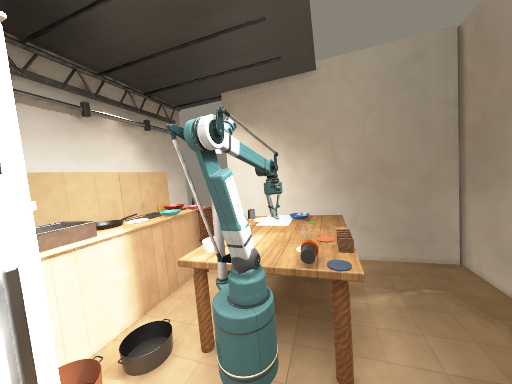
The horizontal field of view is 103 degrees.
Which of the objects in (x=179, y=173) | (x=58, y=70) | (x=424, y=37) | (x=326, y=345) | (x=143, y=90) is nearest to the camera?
(x=326, y=345)

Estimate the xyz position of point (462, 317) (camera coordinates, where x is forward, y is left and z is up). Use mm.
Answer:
(1763, -1801, -1095)

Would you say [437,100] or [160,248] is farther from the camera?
[437,100]

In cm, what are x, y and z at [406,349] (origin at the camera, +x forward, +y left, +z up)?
(150.1, -111.8, -117.0)

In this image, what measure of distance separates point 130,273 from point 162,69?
2.52 meters

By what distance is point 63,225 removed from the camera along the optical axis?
6.287 feet

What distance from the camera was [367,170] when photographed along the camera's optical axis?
9.548 ft

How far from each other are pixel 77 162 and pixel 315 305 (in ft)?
10.13

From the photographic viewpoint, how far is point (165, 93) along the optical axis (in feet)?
11.07

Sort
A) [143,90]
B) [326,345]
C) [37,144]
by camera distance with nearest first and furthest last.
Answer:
[326,345] < [37,144] < [143,90]

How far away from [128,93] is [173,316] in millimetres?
3085

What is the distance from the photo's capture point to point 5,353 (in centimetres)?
52.2

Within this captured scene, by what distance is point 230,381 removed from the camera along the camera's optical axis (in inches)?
33.84

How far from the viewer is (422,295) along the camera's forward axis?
210.2cm

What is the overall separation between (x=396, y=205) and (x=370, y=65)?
196.9 cm

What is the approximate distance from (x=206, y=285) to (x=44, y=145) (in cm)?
220.5

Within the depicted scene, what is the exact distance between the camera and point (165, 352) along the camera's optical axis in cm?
157.2

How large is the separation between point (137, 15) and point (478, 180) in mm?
3889

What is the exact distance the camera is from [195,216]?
10.081ft

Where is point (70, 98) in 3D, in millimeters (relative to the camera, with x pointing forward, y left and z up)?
(2310, 2120, 1069)

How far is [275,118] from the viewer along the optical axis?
10.726 feet

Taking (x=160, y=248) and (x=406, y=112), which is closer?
(x=160, y=248)

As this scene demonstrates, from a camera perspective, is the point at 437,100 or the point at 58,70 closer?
the point at 58,70
